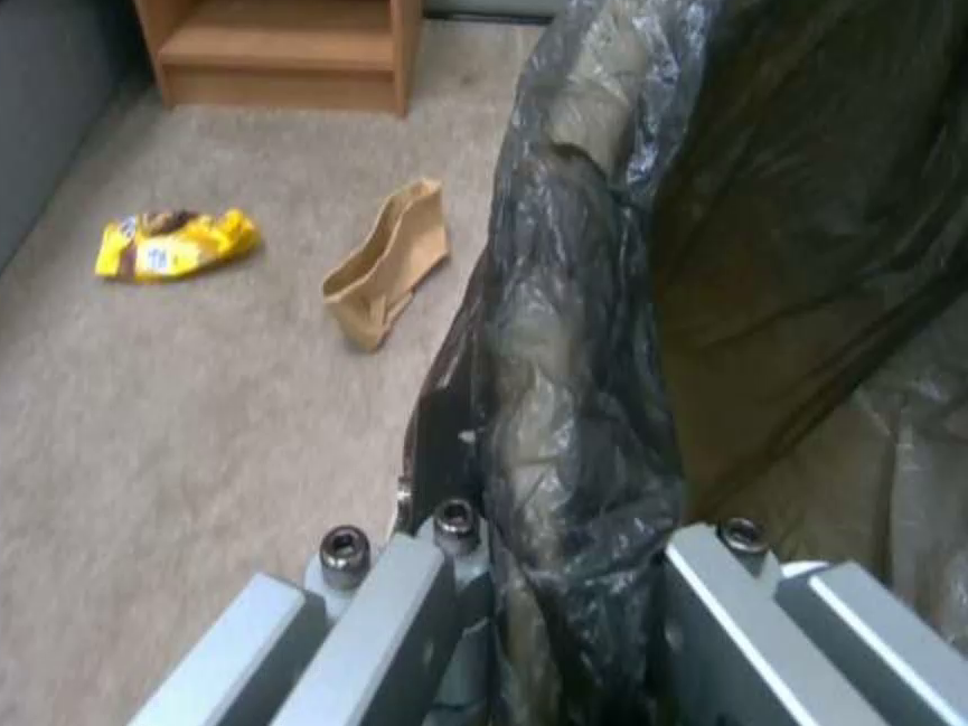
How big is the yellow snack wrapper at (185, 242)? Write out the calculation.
Physical size ≈ 18.8 cm
Edges: (98, 253), (259, 234)
Size in pixels = √((259 - 98)² + (253 - 234)²) = 162 px
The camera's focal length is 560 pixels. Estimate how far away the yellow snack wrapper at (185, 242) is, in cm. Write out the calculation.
Depth = focal length · physical size / size in pixels = 560 · 18.8 / 162 = 65.0 cm
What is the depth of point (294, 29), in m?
0.878
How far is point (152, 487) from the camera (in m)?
0.499
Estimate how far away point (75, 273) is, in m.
0.661
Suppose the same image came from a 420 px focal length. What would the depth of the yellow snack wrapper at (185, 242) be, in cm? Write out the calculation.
Depth = focal length · physical size / size in pixels = 420 · 18.8 / 162 = 48.7 cm
